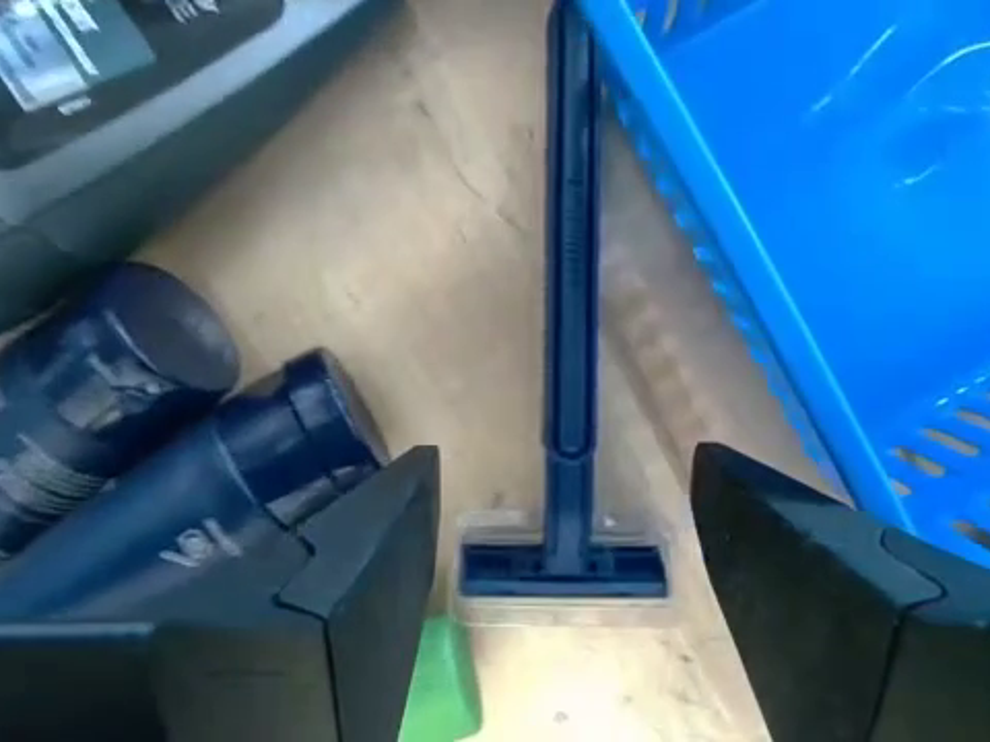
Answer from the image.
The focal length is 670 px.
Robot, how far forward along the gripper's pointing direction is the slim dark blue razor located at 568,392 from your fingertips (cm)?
1.5 cm
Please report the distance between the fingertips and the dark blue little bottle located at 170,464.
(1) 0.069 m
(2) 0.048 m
(1)
